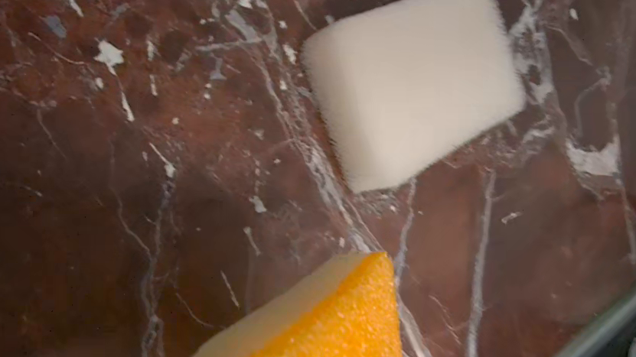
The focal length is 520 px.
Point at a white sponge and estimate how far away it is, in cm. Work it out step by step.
Location: (412, 73)
Edge pixels: (389, 5), (444, 155)
Apparent size = √((444 − 389)² + (155 − 5)²) = 160 px
Real size ≈ 6.9 cm
Depth = focal length × real size ÷ apparent size = 520 × 6.9 ÷ 160 = 22.4 cm
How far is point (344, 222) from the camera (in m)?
0.24
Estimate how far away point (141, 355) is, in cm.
19.1
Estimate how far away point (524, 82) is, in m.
0.32
